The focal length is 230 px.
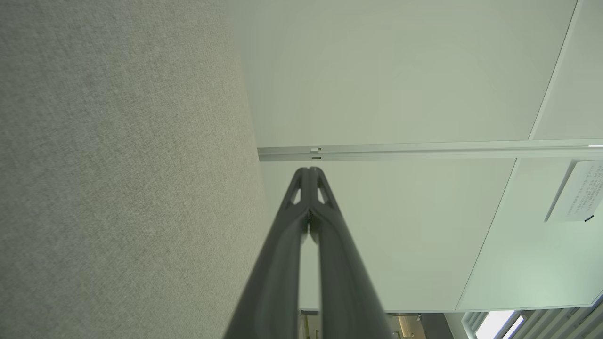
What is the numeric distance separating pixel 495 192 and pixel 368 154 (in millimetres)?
536

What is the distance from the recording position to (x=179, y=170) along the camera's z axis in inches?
9.05

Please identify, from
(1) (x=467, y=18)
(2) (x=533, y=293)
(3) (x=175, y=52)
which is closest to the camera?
(3) (x=175, y=52)

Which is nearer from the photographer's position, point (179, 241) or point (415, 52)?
point (179, 241)

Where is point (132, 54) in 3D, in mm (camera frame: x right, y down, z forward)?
(-135, -86, 175)

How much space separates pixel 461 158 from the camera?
32.48 inches

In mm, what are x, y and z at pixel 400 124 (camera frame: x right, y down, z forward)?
(333, -133, 782)

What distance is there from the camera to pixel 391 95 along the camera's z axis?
0.740 meters

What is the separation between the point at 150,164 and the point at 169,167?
0.023 m

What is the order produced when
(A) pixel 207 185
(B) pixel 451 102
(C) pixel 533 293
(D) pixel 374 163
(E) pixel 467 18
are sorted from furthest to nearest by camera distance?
(C) pixel 533 293, (D) pixel 374 163, (B) pixel 451 102, (E) pixel 467 18, (A) pixel 207 185

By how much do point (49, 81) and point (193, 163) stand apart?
0.141 m

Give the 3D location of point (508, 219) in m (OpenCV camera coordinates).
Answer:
(0.842, 0.231, 0.916)

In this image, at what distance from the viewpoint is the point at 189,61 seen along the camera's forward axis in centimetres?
25.1

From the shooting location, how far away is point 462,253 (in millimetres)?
1049

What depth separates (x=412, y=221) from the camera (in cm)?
98.2

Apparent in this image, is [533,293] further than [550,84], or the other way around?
[533,293]

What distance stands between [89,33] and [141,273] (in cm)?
18.2

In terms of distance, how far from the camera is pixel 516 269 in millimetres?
1019

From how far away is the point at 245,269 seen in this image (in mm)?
389

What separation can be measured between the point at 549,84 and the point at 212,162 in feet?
3.268

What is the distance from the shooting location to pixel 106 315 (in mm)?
155

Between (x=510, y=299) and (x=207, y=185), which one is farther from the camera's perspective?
(x=510, y=299)

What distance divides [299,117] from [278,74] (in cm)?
15.7
